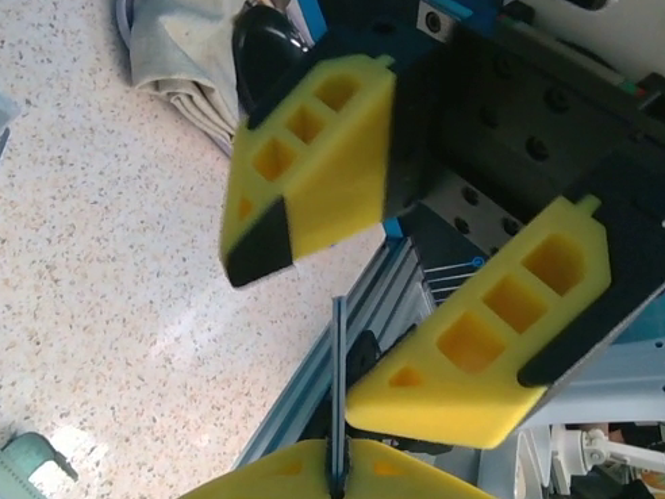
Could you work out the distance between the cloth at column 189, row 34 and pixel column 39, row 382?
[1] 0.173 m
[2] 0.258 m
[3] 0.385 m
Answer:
2
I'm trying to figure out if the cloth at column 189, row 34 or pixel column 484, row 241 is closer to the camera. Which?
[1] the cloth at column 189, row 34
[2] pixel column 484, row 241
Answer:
2
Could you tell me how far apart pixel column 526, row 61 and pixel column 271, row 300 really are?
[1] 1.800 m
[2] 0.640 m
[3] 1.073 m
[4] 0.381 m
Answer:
4
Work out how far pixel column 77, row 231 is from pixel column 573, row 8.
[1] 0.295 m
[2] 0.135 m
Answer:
1
